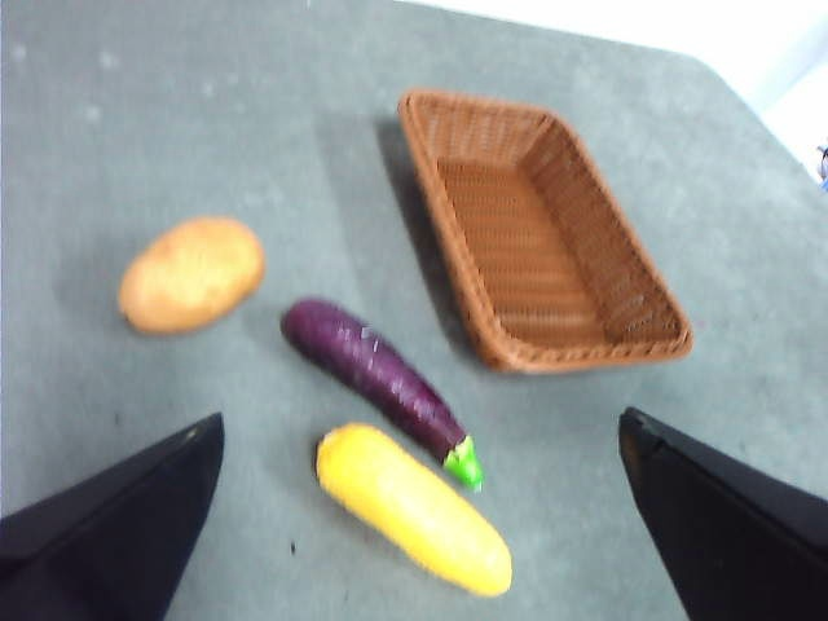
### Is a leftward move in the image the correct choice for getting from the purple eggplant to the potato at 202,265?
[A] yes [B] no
A

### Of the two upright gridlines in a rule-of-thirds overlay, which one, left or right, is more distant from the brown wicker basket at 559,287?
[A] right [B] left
B

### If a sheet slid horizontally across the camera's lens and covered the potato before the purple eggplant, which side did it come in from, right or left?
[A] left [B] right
A

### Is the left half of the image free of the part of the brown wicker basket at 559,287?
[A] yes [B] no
A

